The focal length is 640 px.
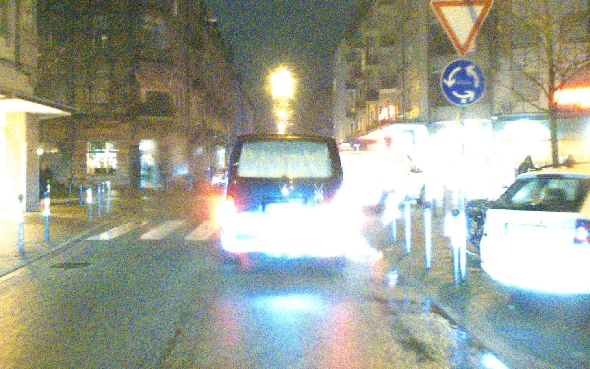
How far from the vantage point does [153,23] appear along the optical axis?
42.0 metres

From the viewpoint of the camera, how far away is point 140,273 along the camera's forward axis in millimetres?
8674

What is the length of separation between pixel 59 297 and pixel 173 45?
4044 centimetres

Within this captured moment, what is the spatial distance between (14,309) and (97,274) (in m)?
2.35

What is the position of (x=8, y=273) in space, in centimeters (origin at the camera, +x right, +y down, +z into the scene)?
(-399, 117, 888)

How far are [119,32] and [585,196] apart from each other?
39.2 m

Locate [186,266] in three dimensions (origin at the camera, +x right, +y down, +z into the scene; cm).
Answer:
(-163, 116, 953)

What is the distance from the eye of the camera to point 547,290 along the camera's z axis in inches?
254

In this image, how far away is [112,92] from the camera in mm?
41627

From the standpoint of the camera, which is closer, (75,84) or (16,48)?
(16,48)

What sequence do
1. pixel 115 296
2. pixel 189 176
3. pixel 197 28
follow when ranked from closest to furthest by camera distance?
pixel 115 296
pixel 189 176
pixel 197 28

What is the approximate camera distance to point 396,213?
1246 cm

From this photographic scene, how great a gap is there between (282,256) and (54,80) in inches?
1466

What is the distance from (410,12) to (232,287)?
4.17m

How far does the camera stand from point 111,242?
12084 mm

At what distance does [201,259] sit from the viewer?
402 inches

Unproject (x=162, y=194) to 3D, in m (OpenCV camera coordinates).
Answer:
(-7.58, 0.53, 36.31)

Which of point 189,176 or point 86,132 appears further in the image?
point 189,176

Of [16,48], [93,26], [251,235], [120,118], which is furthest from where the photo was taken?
[120,118]

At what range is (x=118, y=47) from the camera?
41526 mm

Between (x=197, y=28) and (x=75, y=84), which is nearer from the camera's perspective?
(x=75, y=84)

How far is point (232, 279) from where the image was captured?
8.67m

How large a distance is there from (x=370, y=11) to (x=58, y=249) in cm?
674
